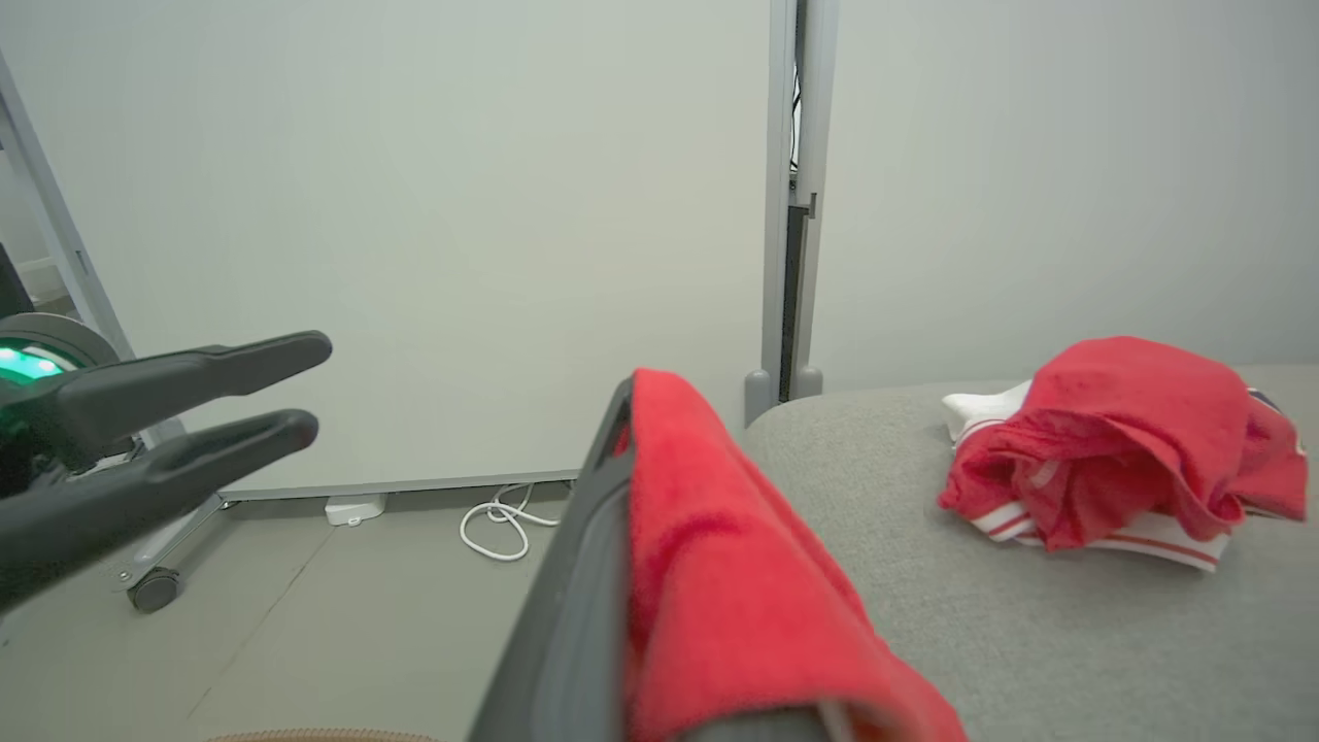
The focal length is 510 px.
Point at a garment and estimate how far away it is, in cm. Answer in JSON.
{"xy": [1087, 470], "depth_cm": 24.6}
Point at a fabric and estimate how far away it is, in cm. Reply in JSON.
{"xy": [1087, 645], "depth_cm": 22.7}
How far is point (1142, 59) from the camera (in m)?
0.595
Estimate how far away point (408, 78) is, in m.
0.599
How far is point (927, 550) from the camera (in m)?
0.295
